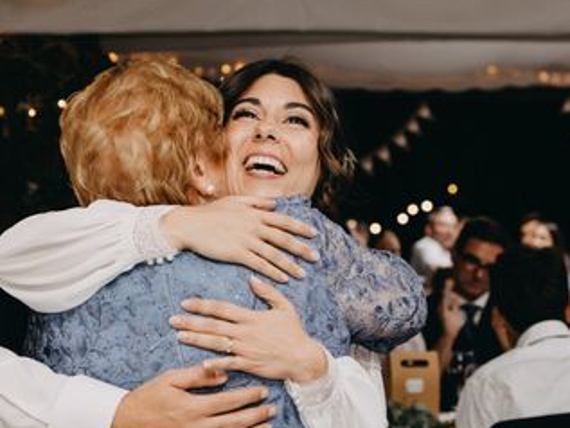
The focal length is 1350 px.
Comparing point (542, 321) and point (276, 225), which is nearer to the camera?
point (276, 225)

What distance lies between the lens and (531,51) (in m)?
4.66

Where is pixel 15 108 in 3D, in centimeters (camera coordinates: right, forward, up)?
(-91, 449, 36)

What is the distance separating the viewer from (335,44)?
430 cm

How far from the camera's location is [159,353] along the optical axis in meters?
1.70

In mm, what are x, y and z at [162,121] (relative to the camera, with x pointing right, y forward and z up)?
(-161, 1769, 122)

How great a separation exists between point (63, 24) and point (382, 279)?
1.84m

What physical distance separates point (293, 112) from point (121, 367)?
674 millimetres

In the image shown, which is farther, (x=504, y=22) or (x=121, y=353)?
(x=504, y=22)

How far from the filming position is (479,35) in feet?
12.0

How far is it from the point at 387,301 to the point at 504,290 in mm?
1846

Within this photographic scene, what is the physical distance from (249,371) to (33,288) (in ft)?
0.99

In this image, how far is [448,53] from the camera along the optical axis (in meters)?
4.76

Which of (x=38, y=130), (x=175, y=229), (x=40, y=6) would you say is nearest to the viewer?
(x=175, y=229)

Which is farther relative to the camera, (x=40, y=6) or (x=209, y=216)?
(x=40, y=6)

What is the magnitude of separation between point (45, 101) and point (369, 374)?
108 inches

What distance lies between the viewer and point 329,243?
1.85 meters

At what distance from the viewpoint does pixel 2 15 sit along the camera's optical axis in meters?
3.53

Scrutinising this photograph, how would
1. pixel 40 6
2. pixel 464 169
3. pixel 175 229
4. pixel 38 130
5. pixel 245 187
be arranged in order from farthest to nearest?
pixel 464 169
pixel 38 130
pixel 40 6
pixel 245 187
pixel 175 229

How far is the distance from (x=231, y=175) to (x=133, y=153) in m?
0.40

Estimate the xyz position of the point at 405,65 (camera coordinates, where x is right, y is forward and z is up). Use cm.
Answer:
(42, 480, 52)

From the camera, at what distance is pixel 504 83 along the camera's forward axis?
5.60 metres

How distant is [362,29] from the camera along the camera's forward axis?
3544 mm
